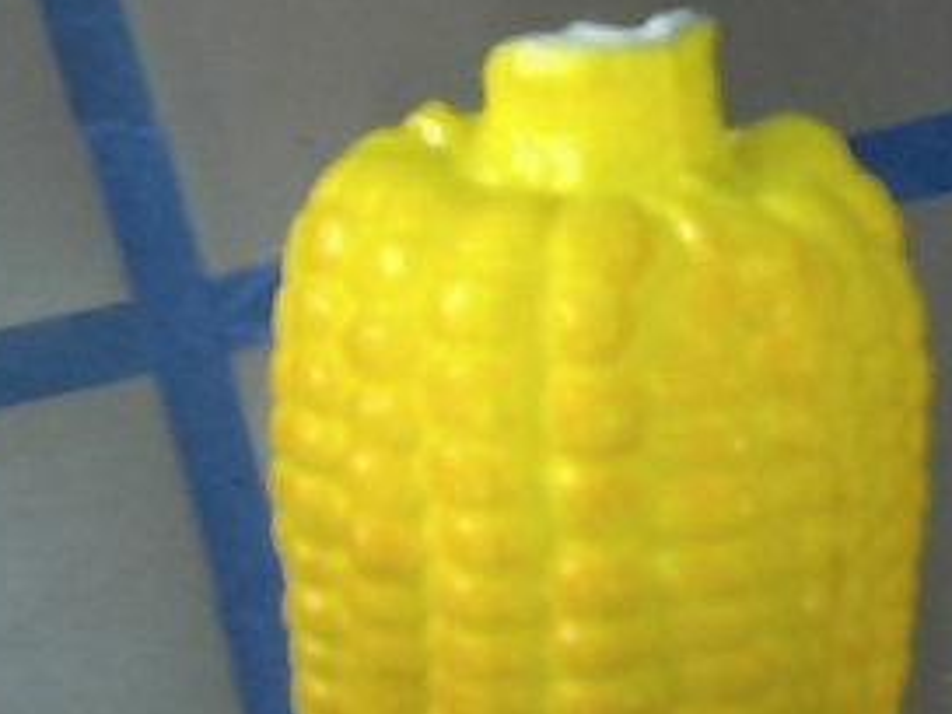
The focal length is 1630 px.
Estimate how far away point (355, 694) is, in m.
0.126
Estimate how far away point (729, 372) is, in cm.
11.4
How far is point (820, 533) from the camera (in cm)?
11.7
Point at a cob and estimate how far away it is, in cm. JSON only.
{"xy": [600, 379], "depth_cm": 11.3}
